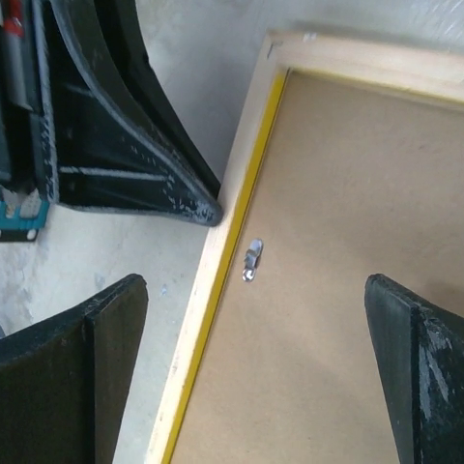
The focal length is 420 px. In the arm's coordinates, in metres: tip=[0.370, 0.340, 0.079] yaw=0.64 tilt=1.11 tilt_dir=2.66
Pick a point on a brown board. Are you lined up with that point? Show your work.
Brown board: at (395, 195)
Going straight down, the gripper lands at: (333, 276)
Offset right in the image: about 0.030 m
Offset up in the image: about 0.034 m
Image right, in the arm's axes = (cos(yaw), sin(yaw)) = (cos(0.64), sin(0.64)) = (0.802, 0.597)
Image up, in the arm's axes = (-sin(yaw), cos(yaw)) = (-0.597, 0.802)
Move = offset right * image right + offset up * image up = 0.030 * (0.802, 0.597) + 0.034 * (-0.597, 0.802) = (0.004, 0.045) m
Target = tip + move = (0.370, 0.340) + (0.004, 0.045) = (0.374, 0.385) m
Distance to move = sqrt(0.004^2 + 0.045^2) = 0.045 m
Lined up (within 0.02 m)? 0.045 >= 0.02, so no
